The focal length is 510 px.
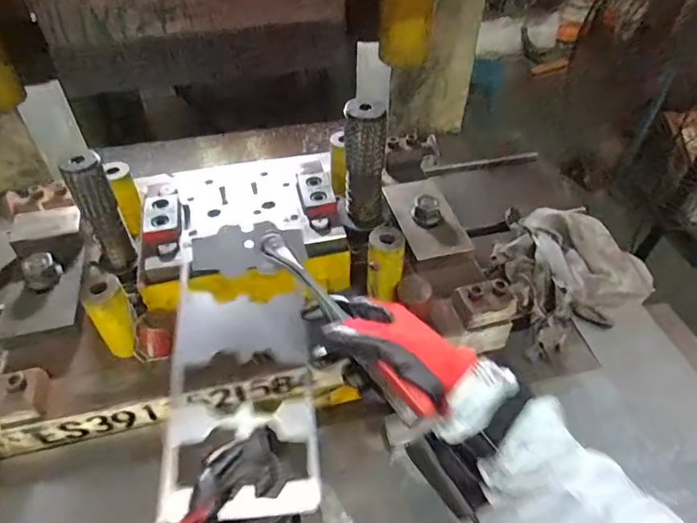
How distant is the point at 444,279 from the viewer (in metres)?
0.637

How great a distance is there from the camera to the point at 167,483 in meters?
0.392

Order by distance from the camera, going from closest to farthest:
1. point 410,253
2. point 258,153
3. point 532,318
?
point 410,253, point 532,318, point 258,153

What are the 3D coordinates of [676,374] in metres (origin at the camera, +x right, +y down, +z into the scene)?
(0.461, 0.159, 0.710)

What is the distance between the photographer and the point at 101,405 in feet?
1.780

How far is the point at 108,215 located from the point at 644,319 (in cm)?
75.3

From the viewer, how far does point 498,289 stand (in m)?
0.579

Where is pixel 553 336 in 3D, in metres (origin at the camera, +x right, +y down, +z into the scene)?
(0.300, 0.110, 0.740)

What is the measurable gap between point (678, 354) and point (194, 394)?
2.182 ft

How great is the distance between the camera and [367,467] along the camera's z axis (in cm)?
62.1

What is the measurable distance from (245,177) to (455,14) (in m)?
0.581

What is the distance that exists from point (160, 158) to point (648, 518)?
4.497 feet

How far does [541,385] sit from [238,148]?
1081mm

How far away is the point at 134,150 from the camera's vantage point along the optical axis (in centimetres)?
144.4

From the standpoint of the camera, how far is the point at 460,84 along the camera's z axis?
105.7 centimetres

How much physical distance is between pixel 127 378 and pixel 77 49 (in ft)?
1.158

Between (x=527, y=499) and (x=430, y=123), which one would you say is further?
(x=430, y=123)

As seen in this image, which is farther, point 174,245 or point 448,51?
point 448,51

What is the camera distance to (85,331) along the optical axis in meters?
0.571

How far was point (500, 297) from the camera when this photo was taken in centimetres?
58.0

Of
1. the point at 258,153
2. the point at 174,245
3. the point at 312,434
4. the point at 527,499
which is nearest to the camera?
the point at 527,499

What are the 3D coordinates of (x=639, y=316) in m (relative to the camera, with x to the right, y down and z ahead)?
(0.441, 0.084, 0.767)

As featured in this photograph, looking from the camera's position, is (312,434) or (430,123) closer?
(312,434)
